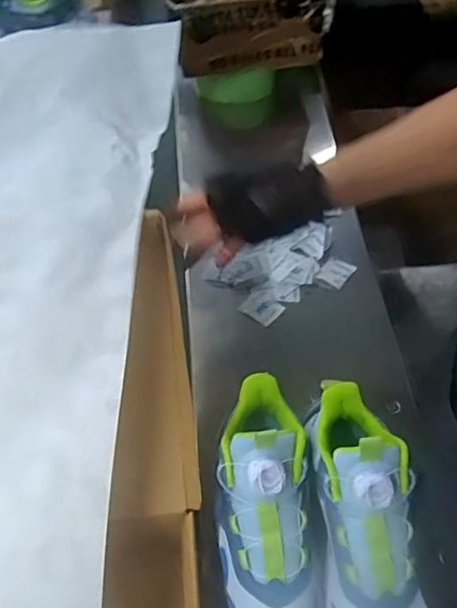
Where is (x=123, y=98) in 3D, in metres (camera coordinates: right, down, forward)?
(-0.102, -0.195, 0.561)

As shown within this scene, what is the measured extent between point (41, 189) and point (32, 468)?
0.238 meters

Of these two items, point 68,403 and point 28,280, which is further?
point 28,280

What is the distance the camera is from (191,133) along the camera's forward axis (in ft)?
3.281

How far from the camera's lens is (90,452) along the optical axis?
0.369 metres

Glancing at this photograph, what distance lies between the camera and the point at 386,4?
119.6cm

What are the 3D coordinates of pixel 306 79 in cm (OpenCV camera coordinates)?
(13.6, -38.3, 101.3)

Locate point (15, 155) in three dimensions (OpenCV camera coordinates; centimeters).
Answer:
(-18.7, -12.6, 49.6)

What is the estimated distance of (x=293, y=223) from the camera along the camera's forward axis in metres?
0.480

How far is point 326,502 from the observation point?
1.325ft

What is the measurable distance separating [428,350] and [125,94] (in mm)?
659

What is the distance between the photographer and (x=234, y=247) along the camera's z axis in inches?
21.22

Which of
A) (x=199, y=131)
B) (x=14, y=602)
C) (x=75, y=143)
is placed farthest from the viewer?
(x=199, y=131)

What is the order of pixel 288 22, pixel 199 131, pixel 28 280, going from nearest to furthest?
pixel 28 280
pixel 288 22
pixel 199 131

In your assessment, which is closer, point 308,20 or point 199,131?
point 308,20

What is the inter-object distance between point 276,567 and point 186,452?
11.8 centimetres

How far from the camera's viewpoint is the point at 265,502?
400 mm

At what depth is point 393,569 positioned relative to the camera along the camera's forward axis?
0.390 metres

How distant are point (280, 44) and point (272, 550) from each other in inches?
29.77

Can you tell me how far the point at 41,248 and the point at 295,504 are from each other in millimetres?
288

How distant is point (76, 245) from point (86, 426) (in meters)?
0.150

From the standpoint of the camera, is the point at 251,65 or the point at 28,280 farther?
the point at 251,65

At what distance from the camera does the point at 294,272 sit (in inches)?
26.63
